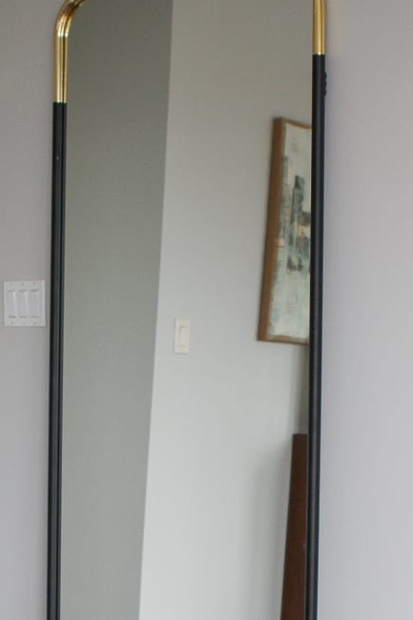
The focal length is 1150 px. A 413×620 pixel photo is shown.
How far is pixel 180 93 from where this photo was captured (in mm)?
2591

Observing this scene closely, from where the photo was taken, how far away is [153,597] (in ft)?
8.59

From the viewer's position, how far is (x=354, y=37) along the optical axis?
2.34m

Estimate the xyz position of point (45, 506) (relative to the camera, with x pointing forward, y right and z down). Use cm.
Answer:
(295, -42, 51)

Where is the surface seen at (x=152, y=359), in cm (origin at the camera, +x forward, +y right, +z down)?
(263, -12, 11)

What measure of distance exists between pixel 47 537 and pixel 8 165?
3.23 ft

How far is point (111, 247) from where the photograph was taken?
2733 millimetres

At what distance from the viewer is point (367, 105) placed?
233cm

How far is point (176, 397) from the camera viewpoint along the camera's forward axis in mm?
2585

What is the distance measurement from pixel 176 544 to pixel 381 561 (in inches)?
20.0

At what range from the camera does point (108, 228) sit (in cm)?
274

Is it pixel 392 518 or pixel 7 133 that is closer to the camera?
pixel 392 518

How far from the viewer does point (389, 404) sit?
7.50 feet

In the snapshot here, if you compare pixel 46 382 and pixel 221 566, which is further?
pixel 46 382

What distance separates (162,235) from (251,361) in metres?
0.38

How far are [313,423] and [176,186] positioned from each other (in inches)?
25.2

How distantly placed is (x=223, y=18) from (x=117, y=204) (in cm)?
50

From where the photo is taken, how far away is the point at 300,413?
2.38 metres

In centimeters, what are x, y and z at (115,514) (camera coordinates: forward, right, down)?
(270, -22, 49)

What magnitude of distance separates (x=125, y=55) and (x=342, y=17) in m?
0.59
